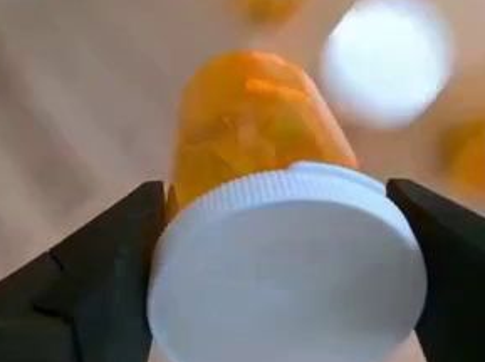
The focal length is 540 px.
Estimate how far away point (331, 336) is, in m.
0.088
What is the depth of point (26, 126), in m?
0.401
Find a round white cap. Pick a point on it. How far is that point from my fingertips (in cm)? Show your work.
Where the fingertips would meet: pixel (285, 200), depth ≈ 10.9 cm
Round white cap: pixel (386, 52), depth ≈ 19.5 cm
Forward = object depth − fingertip depth = 19.5 − 10.9 = 8.6 cm
Right of the fingertips ≈ 4.5 cm
Down from the fingertips ≈ -3.8 cm
Distance = √(forward² + right² + down²) = √(8.6² + 4.5² + (-3.8)²) = 10.4 cm
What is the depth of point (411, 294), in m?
0.086
